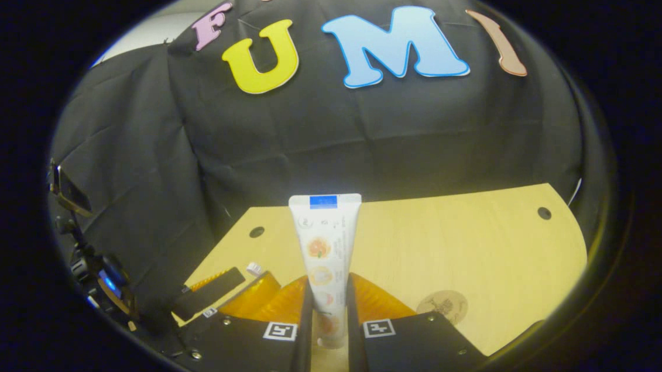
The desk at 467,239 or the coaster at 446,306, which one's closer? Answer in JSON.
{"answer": "coaster"}
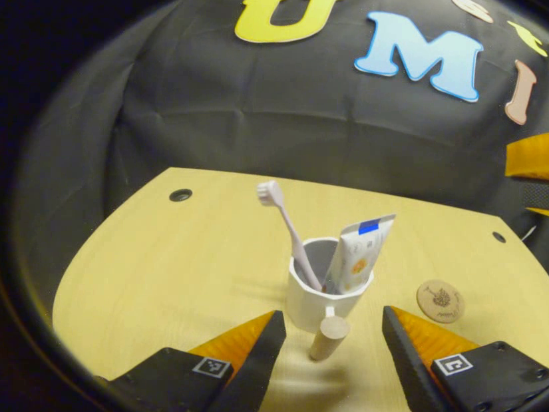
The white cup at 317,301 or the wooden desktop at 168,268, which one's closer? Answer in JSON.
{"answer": "white cup"}
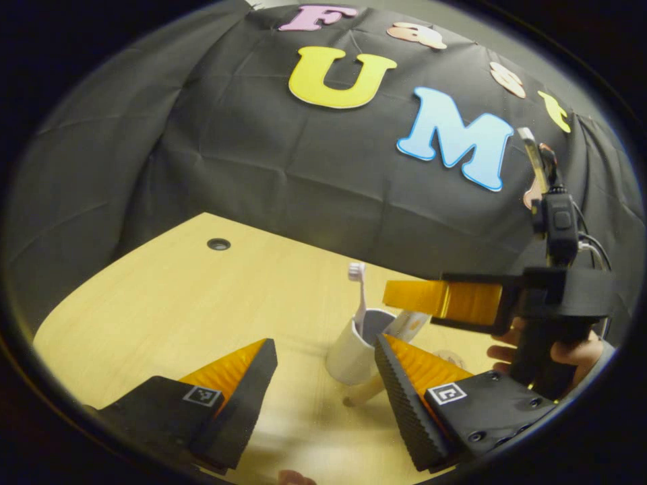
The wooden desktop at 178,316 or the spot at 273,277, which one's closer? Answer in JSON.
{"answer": "wooden desktop at 178,316"}
